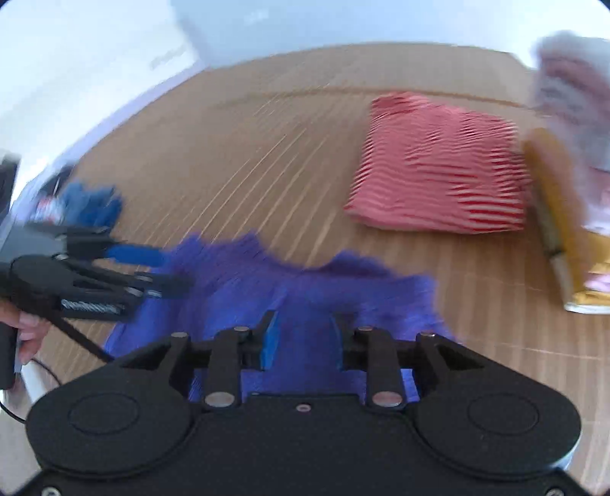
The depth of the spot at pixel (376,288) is 0.228 m.
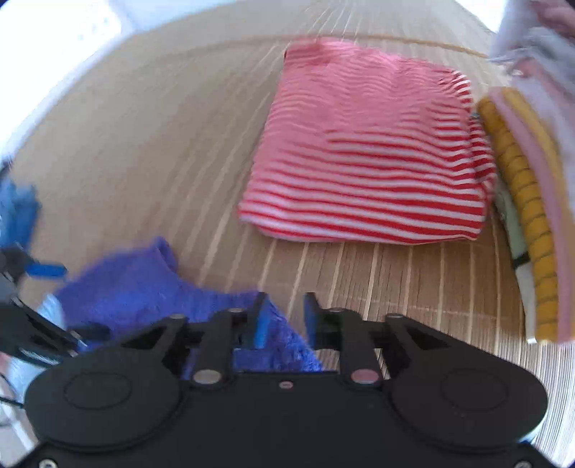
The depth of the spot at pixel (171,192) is 0.244 m.
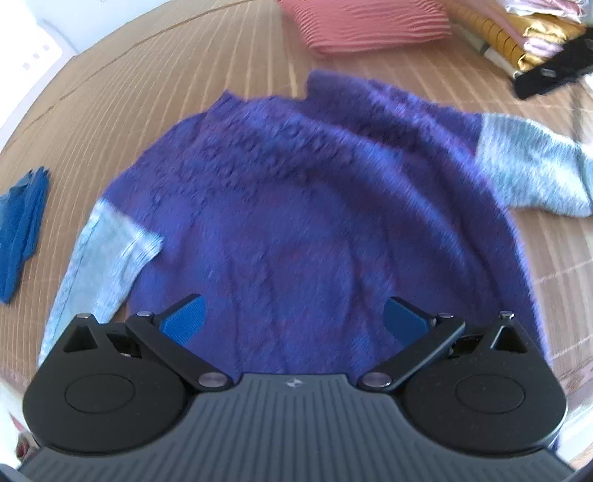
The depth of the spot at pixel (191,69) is 0.364 m.
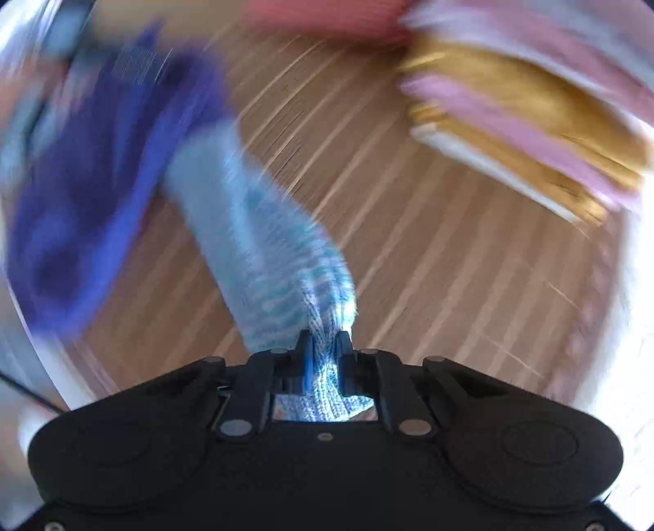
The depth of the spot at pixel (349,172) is 0.215 m.
